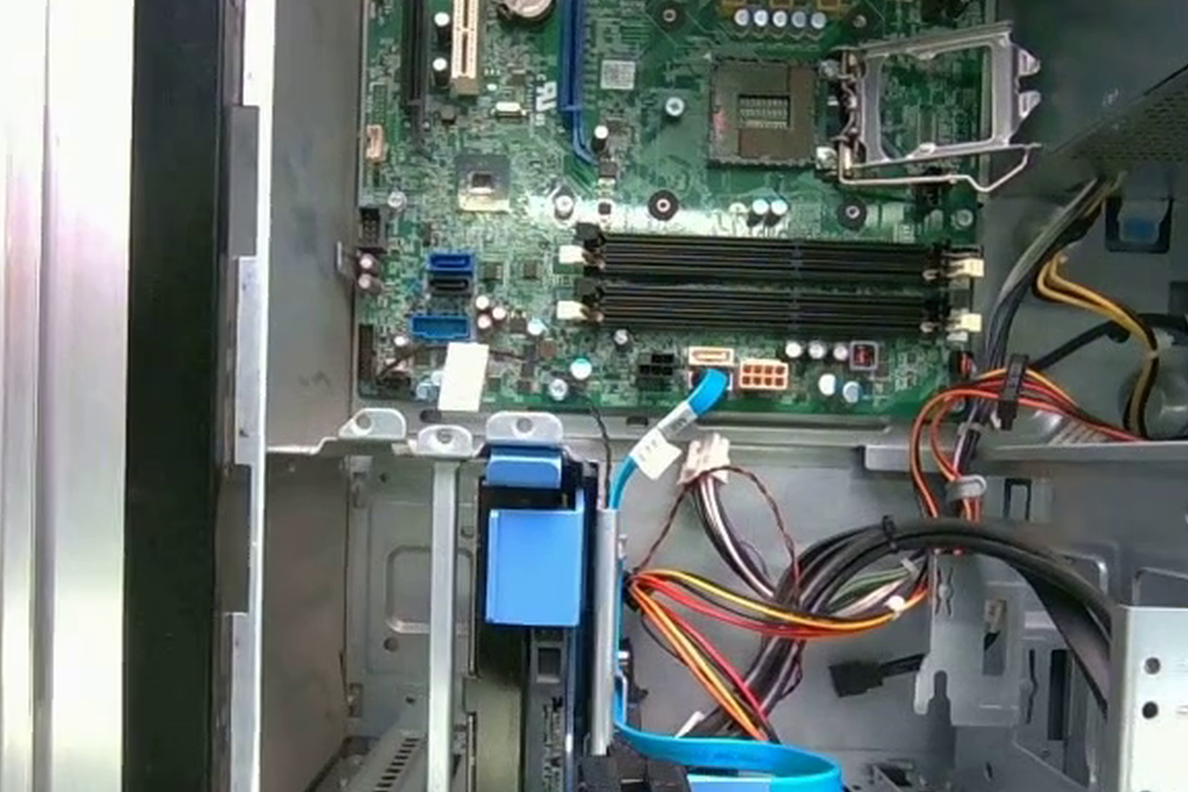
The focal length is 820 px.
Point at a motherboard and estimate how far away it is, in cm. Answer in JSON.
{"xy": [611, 190], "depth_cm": 31.9}
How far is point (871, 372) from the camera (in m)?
0.320
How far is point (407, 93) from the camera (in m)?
0.311
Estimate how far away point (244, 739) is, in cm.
17.4
